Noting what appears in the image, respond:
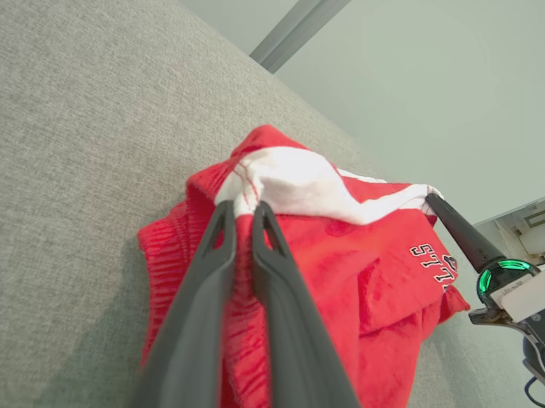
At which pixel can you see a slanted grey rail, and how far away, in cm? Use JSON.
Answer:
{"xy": [311, 13], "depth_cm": 57.3}

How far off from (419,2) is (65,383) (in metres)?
0.730

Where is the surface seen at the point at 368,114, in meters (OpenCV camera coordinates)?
(0.229, -0.218, 0.785)

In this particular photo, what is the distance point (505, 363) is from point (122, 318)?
1.800ft

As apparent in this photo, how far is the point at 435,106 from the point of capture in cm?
78.2

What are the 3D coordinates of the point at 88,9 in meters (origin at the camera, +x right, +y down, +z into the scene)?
(-0.107, -0.114, 0.163)

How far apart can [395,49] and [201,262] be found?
0.716 metres

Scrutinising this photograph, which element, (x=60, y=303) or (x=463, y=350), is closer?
(x=60, y=303)

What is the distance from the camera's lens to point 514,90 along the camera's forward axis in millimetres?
761

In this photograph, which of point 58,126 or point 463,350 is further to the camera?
point 463,350

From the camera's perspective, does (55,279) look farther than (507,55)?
No

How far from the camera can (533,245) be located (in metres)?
4.211

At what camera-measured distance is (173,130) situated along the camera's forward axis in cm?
16.8

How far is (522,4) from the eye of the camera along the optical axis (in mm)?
601

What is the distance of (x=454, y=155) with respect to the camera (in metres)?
0.929

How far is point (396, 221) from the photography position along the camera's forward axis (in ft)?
0.837

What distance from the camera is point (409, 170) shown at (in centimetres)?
96.5

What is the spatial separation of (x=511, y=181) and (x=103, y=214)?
1.221 metres
